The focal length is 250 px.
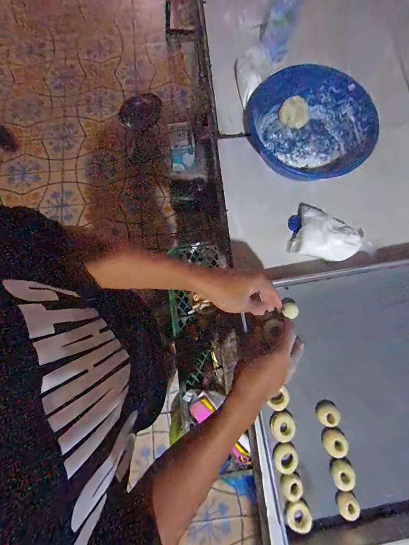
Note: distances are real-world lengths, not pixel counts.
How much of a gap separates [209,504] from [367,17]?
196.7cm

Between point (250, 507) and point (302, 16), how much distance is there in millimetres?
1881

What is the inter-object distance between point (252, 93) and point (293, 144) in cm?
14.8

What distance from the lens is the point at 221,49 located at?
0.661m

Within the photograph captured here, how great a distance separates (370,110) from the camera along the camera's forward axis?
534mm

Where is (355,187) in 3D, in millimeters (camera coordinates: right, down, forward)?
(454, -255, 741)

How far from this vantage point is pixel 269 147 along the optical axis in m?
0.585

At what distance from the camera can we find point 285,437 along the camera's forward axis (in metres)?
0.460

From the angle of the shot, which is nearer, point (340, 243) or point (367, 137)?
point (340, 243)

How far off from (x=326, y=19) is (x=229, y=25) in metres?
0.225

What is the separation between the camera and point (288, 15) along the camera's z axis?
1.737 ft

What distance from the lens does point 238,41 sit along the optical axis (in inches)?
25.28

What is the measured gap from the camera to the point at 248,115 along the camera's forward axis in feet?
1.884

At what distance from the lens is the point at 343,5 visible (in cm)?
52.0

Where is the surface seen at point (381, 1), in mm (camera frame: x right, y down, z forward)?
(367, -563, 512)

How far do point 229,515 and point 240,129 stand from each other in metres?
1.732

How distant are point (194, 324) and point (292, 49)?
716 millimetres

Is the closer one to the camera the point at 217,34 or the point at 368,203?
the point at 217,34

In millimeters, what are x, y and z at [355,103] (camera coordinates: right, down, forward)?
(334, -372, 545)

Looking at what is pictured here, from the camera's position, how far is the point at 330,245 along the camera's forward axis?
49.3 centimetres

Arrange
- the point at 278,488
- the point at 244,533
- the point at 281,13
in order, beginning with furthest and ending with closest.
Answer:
the point at 244,533 > the point at 281,13 > the point at 278,488

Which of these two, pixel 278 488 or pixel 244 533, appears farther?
pixel 244 533

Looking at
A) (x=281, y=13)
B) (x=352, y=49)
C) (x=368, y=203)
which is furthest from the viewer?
(x=368, y=203)
